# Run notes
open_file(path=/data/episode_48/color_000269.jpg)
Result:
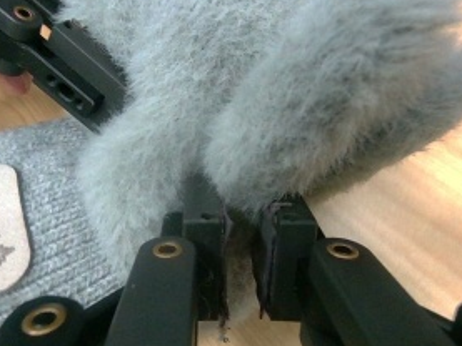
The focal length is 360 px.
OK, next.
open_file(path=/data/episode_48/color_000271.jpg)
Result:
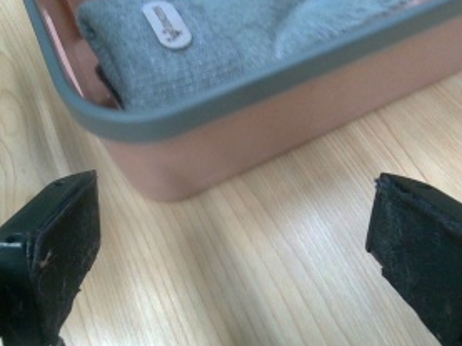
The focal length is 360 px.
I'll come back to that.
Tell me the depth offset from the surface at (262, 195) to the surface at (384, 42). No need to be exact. My estimate is -5 cm.
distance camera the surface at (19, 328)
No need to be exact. Looks like 6 cm.
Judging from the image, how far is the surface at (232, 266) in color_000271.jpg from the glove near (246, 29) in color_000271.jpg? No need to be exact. It's about 12 cm.
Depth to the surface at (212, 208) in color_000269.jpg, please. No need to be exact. Somewhere near 8 cm.
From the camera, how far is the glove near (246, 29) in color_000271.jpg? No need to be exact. Somewhere near 19 cm.
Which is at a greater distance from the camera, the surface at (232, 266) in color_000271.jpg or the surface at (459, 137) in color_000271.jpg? Looks like the surface at (459, 137) in color_000271.jpg.
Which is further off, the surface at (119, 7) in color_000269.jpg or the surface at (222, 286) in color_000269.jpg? Looks like the surface at (119, 7) in color_000269.jpg.
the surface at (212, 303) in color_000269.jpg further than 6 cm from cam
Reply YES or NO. YES
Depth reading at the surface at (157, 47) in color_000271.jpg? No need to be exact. Depth: 17 cm.
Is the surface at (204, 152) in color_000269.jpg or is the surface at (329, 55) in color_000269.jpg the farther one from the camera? Looks like the surface at (204, 152) in color_000269.jpg.
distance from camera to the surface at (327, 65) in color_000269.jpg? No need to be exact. 7 cm from the camera.
